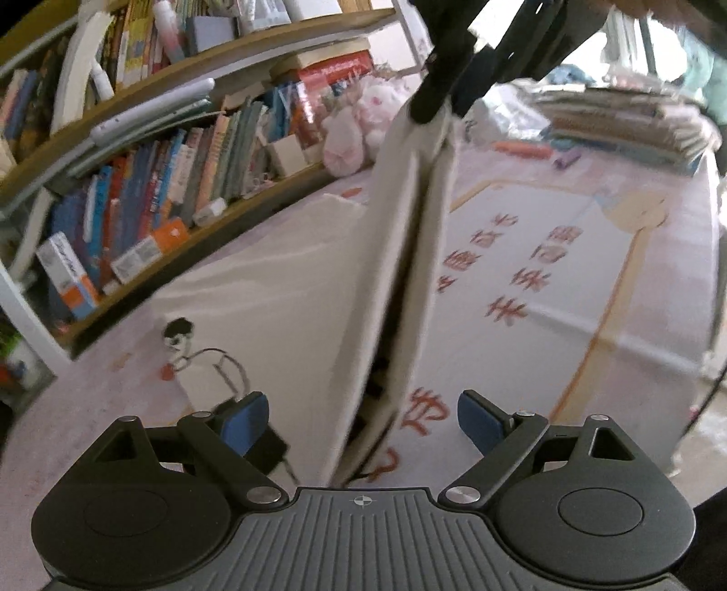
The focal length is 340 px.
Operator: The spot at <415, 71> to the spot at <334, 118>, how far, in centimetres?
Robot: 26.3 cm
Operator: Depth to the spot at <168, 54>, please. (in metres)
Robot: 0.388 m
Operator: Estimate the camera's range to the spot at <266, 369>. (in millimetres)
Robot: 222 mm
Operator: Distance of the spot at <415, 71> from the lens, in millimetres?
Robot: 639 mm
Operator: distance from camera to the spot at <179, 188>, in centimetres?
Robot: 53.4 cm
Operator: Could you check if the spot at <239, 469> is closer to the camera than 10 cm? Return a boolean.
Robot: true
